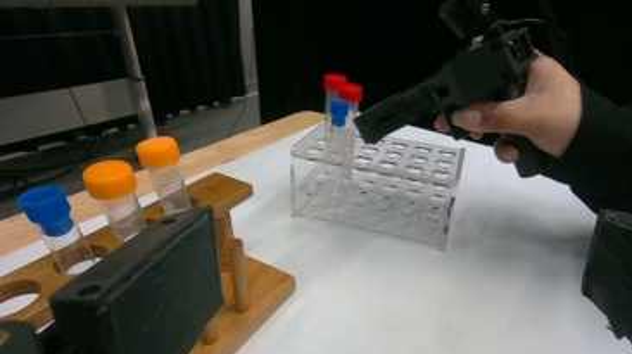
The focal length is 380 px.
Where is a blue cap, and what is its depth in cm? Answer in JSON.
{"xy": [44, 202], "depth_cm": 16.2}
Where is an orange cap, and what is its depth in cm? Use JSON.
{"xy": [107, 177], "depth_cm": 17.7}
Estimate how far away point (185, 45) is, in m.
2.12
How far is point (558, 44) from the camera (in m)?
0.27
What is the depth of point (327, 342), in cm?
25.4
